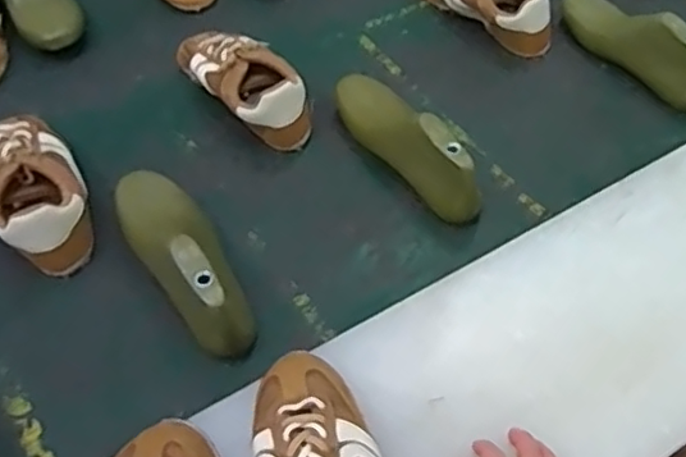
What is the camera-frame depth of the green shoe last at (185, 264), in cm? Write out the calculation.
Edges: (127, 173), (252, 349)
Real size across the line of sight ~ 20.8 cm
Size in the image = sqrt((252 - 127)**2 + (349 - 173)**2) = 216 px
Focal length ~ 720 px
Distance = focal length * real size / size in the image = 720 * 20.8 / 216 = 69.3 cm
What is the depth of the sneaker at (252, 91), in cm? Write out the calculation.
Edges: (186, 38), (306, 143)
Real size across the line of sight ~ 18.7 cm
Size in the image = sqrt((306 - 186)**2 + (143 - 38)**2) = 159 px
Distance = focal length * real size / size in the image = 720 * 18.7 / 159 = 84.7 cm
